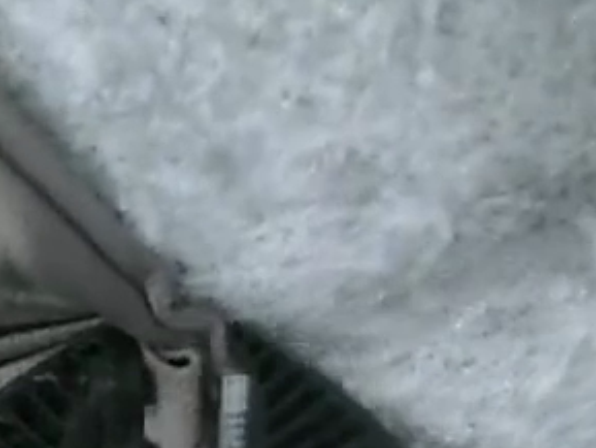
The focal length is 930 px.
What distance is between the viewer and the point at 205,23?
95 millimetres

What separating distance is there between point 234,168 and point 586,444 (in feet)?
0.23

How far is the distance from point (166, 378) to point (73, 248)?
0.077 feet

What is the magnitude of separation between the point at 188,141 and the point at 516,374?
0.190 ft

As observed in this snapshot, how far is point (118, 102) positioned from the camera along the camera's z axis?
0.10 m

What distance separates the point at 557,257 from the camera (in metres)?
0.12

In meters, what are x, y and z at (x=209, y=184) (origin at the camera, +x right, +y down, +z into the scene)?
(-0.010, -0.004, 0.106)

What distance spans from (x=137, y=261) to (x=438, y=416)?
0.165 ft

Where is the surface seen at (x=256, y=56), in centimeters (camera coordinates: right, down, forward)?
(-0.4, -1.7, 9.8)

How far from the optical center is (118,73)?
0.10 metres

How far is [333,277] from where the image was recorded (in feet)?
0.38

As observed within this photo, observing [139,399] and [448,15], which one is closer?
[448,15]

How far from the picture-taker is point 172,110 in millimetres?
100

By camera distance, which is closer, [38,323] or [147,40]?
[147,40]

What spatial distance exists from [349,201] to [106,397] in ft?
0.13

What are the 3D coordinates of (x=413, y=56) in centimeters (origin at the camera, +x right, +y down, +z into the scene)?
(1.2, -1.8, 10.0)

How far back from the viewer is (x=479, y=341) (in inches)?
4.95

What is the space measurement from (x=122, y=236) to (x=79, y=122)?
0.02m

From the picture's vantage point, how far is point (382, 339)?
123 mm

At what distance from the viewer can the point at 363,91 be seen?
0.10 m

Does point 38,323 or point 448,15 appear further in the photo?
point 38,323
